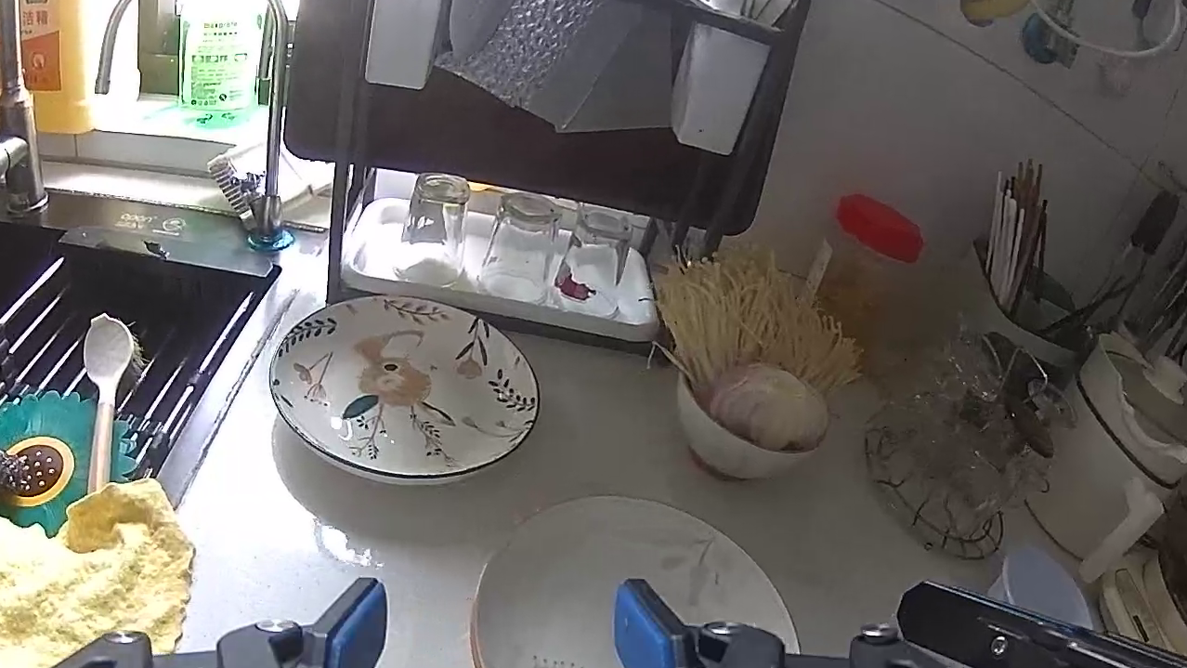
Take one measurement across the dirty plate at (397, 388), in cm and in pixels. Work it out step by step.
Physical span ≈ 18.9 cm
Opposite edges: (270, 389), (537, 389)
Span in the image = 537 − 270 = 267 px
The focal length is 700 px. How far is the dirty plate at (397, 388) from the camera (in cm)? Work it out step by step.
Depth = focal length × physical span ÷ span in the image = 700 × 18.9 ÷ 267 = 49.6 cm
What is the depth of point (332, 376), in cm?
50.0
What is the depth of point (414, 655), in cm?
36.9
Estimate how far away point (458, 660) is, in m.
0.37
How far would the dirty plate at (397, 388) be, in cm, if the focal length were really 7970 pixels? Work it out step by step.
Depth = focal length × physical span ÷ span in the image = 7970 × 18.9 ÷ 267 = 564.2 cm
